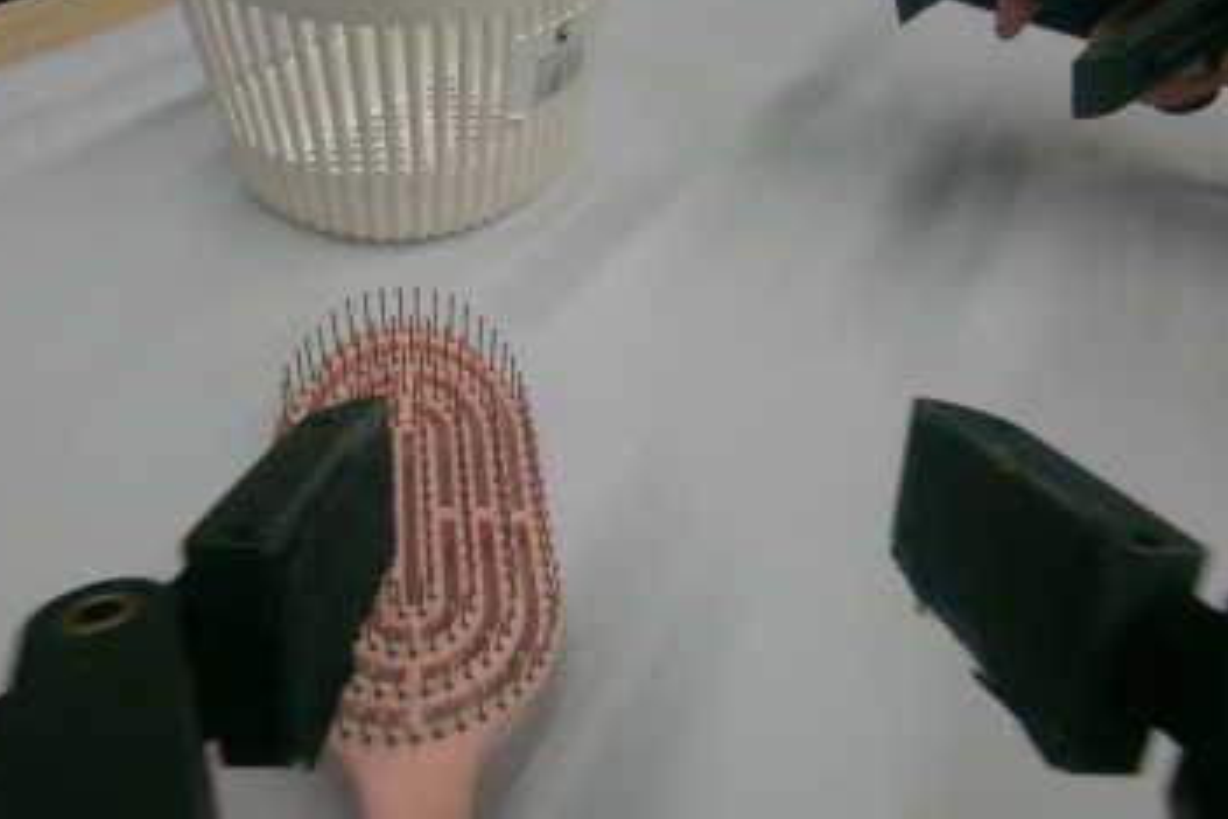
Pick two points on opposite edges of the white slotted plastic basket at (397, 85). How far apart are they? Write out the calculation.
Real size ~ 12.7 cm
Edge pixels: (218, 110), (582, 110)
Size in the image = 582 - 218 = 364 px
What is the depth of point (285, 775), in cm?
16.5
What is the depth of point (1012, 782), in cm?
17.9
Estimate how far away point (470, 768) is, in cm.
15.0
